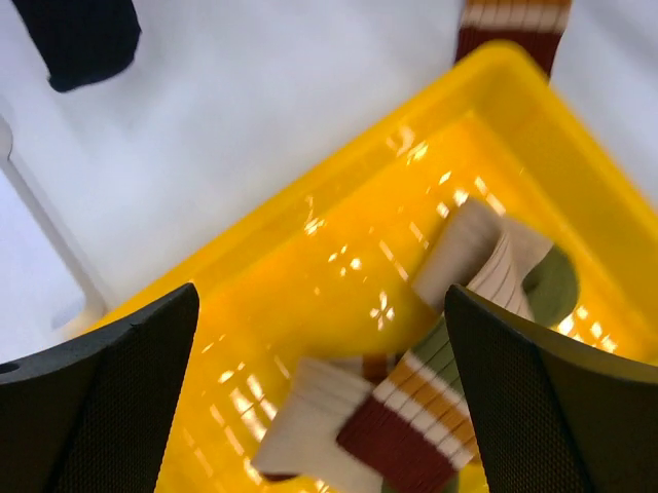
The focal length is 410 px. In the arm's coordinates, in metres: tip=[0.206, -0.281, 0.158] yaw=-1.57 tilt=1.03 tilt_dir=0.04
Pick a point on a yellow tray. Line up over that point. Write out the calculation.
Yellow tray: at (306, 276)
Spot straight below the gripper: (336, 305)
Error right in the image ≈ -0.021 m
Error up in the image ≈ 0.020 m
Image right, in the arm's axes = (cos(yaw), sin(yaw)) = (cos(-1.57), sin(-1.57)) = (0.001, -1.000)
Image up, in the arm's axes = (-sin(yaw), cos(yaw)) = (1.000, 0.001)
Move = error right × image right + error up × image up = -0.021 × (0.001, -1.000) + 0.020 × (1.000, 0.001) = (0.020, 0.021) m
Goal = tip + move = (0.206, -0.281) + (0.020, 0.021) = (0.226, -0.260) m
Distance to move = √(0.020² + 0.021²) = 0.029 m
Lined up before moving (within 0.02 m)? 0.029 ≥ 0.02, so no
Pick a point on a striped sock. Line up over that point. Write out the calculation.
Striped sock: at (531, 23)
Spot straight below the gripper: (336, 305)
Error right in the image ≈ 0.140 m
Error up in the image ≈ 0.198 m
Image right, in the arm's axes = (cos(yaw), sin(yaw)) = (cos(-1.57), sin(-1.57)) = (0.001, -1.000)
Image up, in the arm's axes = (-sin(yaw), cos(yaw)) = (1.000, 0.001)
Move = error right × image right + error up × image up = 0.140 × (0.001, -1.000) + 0.198 × (1.000, 0.001) = (0.198, -0.140) m
Goal = tip + move = (0.206, -0.281) + (0.198, -0.140) = (0.404, -0.421) m
Distance to move = √(0.198² + (-0.140)²) = 0.242 m
Lined up before moving (within 0.02 m)? 0.242 ≥ 0.02, so no
